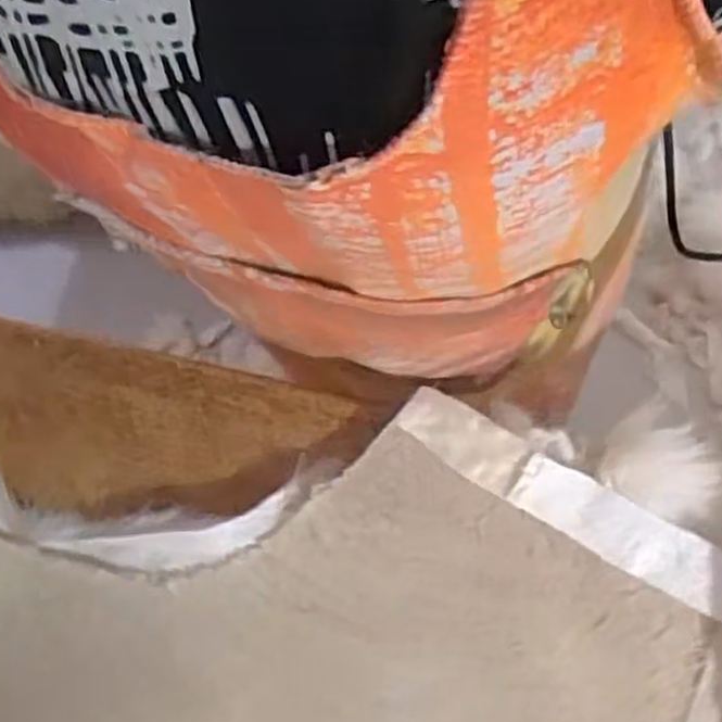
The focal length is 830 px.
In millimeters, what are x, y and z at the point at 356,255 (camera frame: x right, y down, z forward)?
(0, -34, 286)

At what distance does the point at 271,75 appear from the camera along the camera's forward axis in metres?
0.24

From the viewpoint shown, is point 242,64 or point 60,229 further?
point 60,229

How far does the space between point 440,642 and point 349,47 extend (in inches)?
11.67

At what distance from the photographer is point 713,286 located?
4.539 feet

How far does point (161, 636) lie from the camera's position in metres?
0.43

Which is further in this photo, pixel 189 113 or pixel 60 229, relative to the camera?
pixel 60 229

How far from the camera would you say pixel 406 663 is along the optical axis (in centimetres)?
41.5

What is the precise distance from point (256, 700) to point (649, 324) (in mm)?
1171

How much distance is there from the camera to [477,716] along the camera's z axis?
1.319ft

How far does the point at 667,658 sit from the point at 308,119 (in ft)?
1.01

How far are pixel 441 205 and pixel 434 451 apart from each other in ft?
0.68

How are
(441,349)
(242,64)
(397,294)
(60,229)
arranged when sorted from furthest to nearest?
(60,229), (441,349), (397,294), (242,64)

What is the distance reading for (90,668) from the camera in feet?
1.43

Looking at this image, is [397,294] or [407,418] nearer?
[397,294]

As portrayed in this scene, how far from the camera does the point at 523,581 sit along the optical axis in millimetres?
415

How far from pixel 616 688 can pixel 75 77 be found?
1.143ft

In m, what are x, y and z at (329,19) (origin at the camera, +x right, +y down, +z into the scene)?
(-0.006, -0.085, 0.224)

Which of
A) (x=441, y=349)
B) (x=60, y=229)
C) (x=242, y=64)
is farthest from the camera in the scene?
(x=60, y=229)

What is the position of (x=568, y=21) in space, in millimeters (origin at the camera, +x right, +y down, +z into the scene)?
(52, -83, 210)

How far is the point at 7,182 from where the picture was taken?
5.190 ft

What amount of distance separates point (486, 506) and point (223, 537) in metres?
0.14

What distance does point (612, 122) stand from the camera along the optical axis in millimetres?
237
